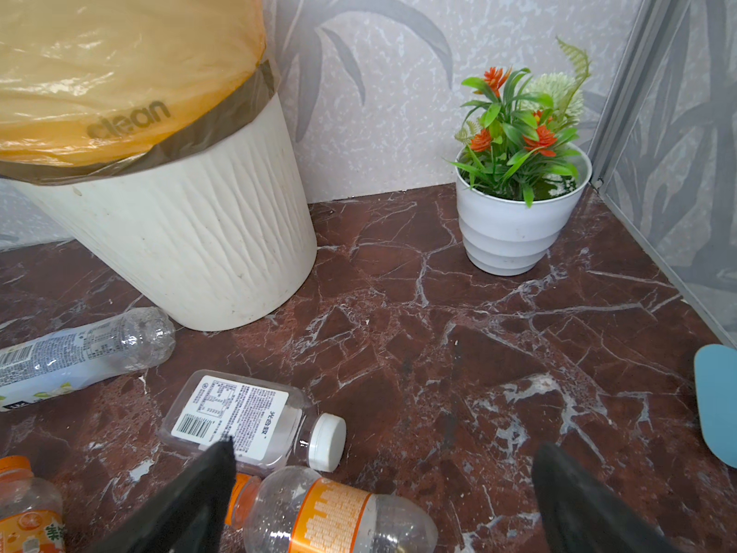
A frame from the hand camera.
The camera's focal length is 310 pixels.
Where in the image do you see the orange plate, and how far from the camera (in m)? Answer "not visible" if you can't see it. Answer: not visible
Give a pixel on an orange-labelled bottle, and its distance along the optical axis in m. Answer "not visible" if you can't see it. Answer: (327, 517), 0.202 metres
